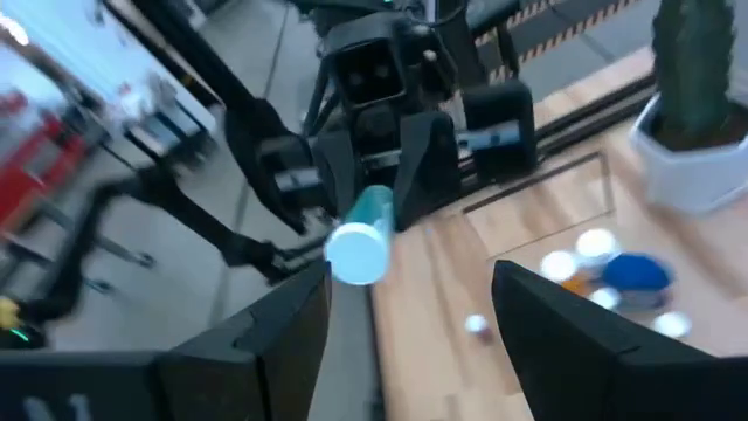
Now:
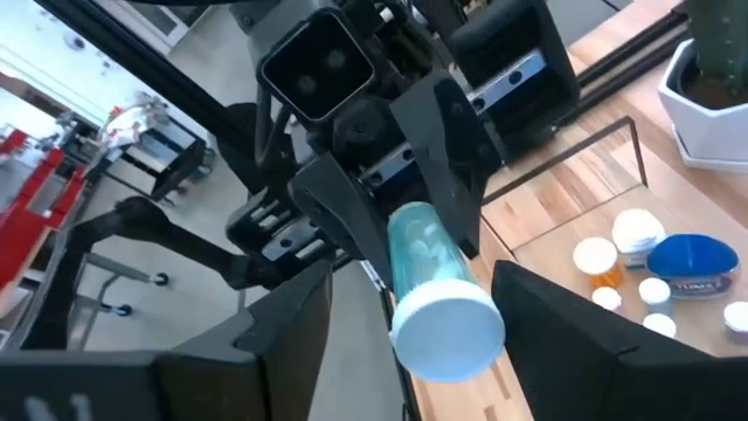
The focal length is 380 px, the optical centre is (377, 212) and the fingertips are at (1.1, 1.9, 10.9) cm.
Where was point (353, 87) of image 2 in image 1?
[386, 94]
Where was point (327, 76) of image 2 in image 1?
[372, 79]
